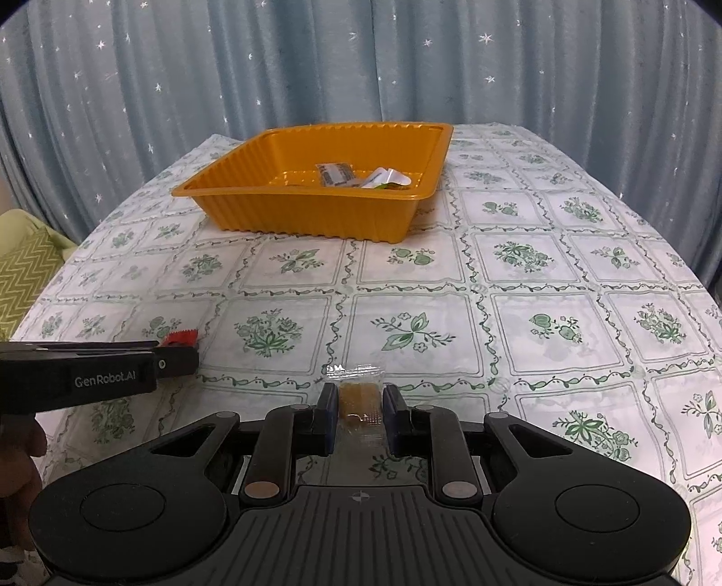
The orange tray at (315, 216) sits 29.2 centimetres from the camera.
The distance from the camera to the surface at (544, 280) comes out to 23.9 centimetres.
As for the surface at (179, 50) and the surface at (119, 485), the farther away is the surface at (179, 50).
